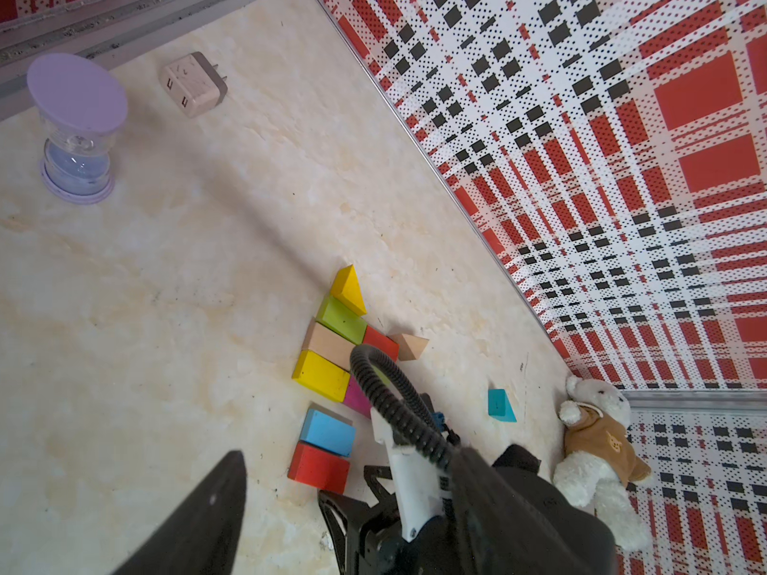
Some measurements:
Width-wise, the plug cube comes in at 0.05 m.
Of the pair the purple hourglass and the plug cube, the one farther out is the plug cube.
